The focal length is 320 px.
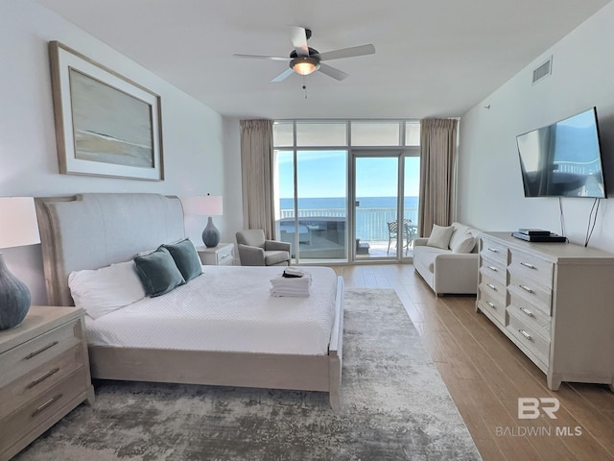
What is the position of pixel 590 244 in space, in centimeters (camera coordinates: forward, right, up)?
(266, 239, -12)

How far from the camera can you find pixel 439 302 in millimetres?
4117

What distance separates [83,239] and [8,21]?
4.95 ft

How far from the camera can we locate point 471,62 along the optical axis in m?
3.49

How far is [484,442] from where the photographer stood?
181cm

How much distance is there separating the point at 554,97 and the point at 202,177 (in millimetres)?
4541

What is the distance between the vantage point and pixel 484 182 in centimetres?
495

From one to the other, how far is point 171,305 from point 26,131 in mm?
1585

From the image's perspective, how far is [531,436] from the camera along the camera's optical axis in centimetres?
185

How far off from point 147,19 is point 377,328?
3460mm

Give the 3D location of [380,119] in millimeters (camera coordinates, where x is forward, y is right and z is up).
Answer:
(5973, 1391, 2100)

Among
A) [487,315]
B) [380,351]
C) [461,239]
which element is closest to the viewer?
[380,351]

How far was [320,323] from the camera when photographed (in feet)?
7.01

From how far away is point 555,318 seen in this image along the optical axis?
2.22 meters

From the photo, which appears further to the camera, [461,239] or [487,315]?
[461,239]

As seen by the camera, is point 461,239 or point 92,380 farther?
point 461,239

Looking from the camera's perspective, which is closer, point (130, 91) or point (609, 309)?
point (609, 309)

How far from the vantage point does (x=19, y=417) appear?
167 cm

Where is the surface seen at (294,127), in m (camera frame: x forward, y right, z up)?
(6.05, -0.25, 1.98)

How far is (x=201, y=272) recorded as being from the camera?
3398 mm

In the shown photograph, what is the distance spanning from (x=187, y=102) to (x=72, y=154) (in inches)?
90.0

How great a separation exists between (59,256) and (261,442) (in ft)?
6.19

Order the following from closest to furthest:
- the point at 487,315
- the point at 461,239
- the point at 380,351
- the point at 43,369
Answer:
1. the point at 43,369
2. the point at 380,351
3. the point at 487,315
4. the point at 461,239
